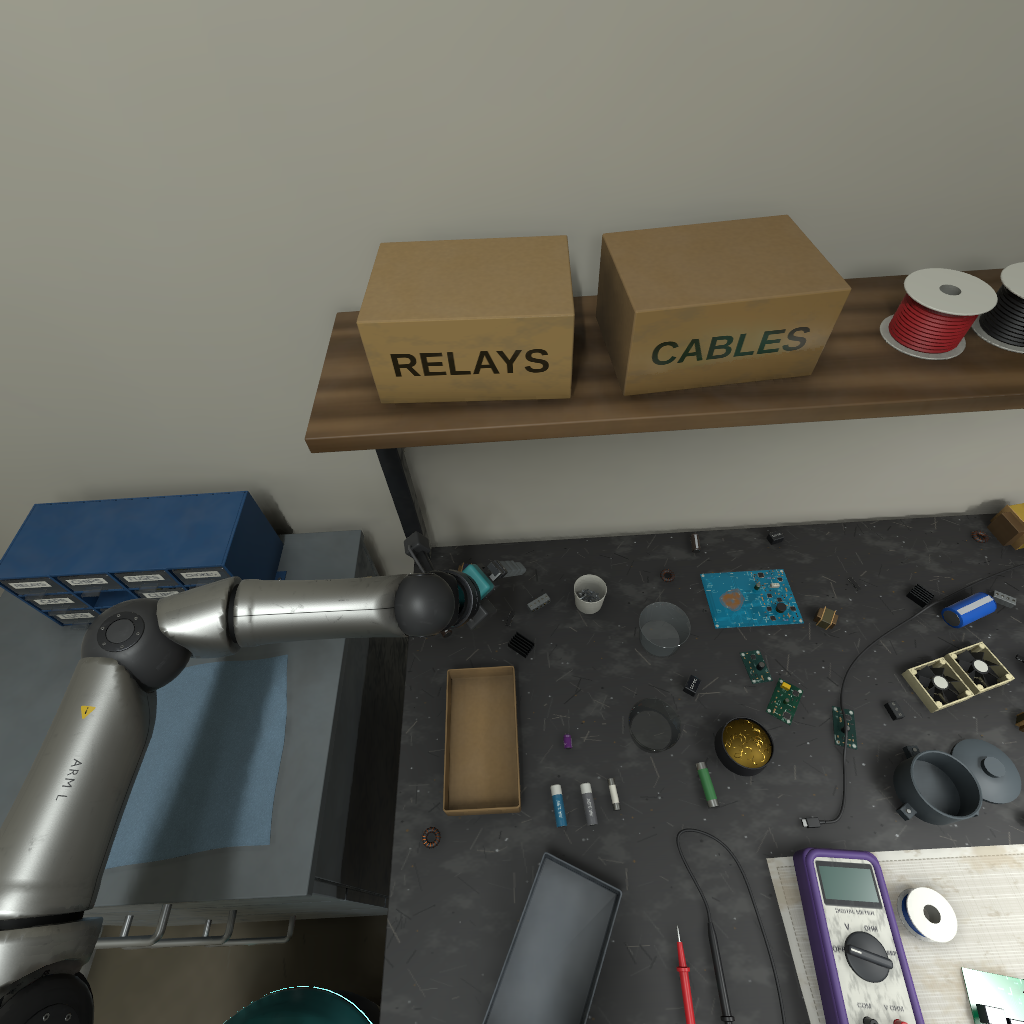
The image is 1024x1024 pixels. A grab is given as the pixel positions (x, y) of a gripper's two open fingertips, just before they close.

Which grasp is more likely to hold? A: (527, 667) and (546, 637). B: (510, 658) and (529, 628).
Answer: B

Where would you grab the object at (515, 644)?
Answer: [[509, 656], [532, 632]]

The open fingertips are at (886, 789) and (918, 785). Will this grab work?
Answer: Yes

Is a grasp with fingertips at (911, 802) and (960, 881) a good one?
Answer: No

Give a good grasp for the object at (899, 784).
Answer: [[893, 758], [938, 831]]

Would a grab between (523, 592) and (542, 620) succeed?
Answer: Yes

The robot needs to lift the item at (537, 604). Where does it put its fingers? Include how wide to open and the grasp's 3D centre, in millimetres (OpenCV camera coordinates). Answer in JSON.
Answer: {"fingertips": [[525, 613], [551, 593]], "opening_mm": 56, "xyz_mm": [44, 152, 931]}

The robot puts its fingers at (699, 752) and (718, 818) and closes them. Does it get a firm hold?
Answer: Yes

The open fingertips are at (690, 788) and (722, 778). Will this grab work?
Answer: Yes

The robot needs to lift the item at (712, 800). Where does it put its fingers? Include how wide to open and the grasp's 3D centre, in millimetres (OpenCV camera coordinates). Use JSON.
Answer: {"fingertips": [[696, 750], [717, 821]], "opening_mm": 88, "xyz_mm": [262, 366, 754]}

